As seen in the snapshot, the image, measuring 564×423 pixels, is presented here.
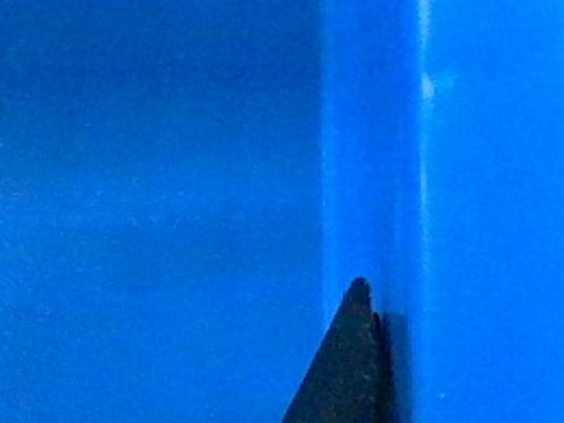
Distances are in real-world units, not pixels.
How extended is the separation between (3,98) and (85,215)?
40 millimetres

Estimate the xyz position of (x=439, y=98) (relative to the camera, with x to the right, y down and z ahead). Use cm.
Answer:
(1.3, -0.9, 7.0)

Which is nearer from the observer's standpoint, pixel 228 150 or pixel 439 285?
pixel 439 285

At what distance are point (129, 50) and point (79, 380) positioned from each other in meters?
0.086

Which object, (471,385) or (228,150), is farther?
(228,150)

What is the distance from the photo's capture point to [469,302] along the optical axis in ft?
0.226

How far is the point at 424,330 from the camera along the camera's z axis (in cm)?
6.9

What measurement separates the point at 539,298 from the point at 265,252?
0.159 m

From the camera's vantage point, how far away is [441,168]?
0.069m

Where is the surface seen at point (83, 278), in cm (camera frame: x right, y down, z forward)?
(-4.8, 1.6, 22.6)

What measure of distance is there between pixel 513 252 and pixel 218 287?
159 millimetres

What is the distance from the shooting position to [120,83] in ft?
0.776

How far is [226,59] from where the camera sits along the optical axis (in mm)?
237

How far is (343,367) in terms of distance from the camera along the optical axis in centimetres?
7.7

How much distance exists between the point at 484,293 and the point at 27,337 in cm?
17.5

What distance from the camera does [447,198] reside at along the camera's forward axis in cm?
6.9

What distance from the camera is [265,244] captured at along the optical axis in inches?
8.89

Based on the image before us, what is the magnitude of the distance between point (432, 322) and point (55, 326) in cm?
17.0

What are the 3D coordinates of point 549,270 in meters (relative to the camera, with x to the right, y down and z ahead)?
(0.021, 0.005, 0.068)

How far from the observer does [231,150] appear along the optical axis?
23.2cm
